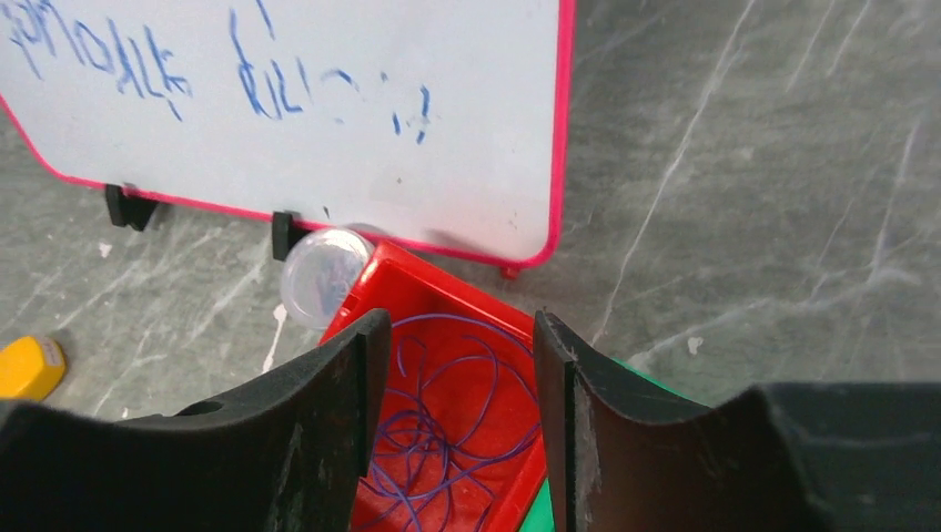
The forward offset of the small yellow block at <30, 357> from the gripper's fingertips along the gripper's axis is 3.4 inches.
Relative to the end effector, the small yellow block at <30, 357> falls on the left.
